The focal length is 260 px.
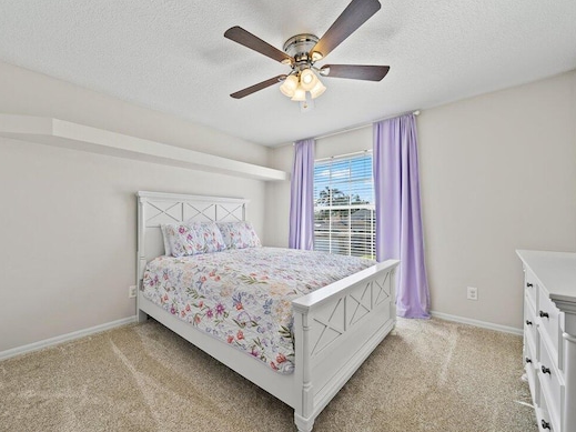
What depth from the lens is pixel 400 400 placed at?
5.60ft

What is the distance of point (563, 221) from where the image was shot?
103 inches

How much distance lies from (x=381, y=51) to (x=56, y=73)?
2749 millimetres

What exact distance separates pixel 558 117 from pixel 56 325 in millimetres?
4893

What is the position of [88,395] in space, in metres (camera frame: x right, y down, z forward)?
(-1.30, 1.16, 1.54)

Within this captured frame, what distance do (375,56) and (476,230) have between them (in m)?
2.06

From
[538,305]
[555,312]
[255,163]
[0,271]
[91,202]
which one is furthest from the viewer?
[255,163]

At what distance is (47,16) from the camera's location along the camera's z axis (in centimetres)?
157

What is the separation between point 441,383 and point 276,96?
282cm

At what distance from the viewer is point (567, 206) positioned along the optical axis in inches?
102

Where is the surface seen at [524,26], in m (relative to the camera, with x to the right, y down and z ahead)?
(1.52, -1.23, 1.92)

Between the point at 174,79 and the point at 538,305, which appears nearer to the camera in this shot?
the point at 538,305

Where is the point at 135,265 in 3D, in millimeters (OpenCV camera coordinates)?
(-1712, 560, 2763)

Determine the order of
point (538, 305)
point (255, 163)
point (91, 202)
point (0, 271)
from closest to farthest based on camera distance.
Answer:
point (538, 305)
point (0, 271)
point (91, 202)
point (255, 163)

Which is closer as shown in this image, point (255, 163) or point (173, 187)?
point (173, 187)

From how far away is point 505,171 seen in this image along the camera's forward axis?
283 centimetres

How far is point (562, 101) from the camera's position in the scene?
8.54 feet

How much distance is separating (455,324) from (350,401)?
1.89 meters

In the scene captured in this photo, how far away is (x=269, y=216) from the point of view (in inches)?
181

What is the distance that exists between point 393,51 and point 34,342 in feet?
12.4

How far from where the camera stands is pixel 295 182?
420 cm

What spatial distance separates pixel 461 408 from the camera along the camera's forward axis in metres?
1.68

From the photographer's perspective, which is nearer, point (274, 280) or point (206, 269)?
point (274, 280)
